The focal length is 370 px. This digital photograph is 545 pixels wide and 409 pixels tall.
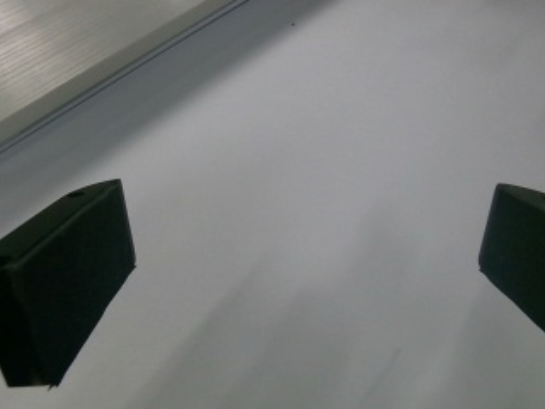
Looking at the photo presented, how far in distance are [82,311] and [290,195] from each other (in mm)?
102

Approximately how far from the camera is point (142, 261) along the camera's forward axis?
0.148 m

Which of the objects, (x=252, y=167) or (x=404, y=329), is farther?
(x=252, y=167)

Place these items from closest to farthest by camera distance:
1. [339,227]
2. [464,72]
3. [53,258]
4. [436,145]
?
[53,258] < [339,227] < [436,145] < [464,72]

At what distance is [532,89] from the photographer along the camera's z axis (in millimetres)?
193

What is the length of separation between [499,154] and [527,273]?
0.111m

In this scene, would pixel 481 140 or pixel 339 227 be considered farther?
pixel 481 140

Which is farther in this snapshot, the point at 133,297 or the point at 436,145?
the point at 436,145

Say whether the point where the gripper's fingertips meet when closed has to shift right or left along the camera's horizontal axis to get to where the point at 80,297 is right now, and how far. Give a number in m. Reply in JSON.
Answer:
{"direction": "left", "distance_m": 0.050}

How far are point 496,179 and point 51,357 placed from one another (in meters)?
0.173

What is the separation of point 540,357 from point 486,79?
0.146 meters

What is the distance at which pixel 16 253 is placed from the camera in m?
0.062

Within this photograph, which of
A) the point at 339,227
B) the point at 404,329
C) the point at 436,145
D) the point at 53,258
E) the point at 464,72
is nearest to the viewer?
the point at 53,258

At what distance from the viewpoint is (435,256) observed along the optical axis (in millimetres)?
143

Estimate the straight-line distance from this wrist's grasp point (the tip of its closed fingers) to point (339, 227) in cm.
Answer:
4.4

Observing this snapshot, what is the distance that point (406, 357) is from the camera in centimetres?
12.3

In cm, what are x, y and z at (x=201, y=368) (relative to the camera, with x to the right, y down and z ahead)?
(-2.4, 5.5, 12.4)

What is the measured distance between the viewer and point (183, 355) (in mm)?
127

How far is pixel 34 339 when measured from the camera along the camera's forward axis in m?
0.062

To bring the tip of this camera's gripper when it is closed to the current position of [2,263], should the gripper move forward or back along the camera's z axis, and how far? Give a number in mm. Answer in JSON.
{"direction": "back", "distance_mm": 51}

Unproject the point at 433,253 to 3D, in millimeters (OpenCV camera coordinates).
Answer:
(63, 19, 143)

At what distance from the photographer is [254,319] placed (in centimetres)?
13.2

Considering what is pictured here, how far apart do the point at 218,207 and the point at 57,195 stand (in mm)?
73

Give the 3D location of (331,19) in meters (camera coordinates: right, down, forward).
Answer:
(0.038, -0.118, 0.234)

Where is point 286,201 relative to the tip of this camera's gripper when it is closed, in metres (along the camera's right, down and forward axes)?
(-0.006, -0.003, 0.049)

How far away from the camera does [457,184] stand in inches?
6.34
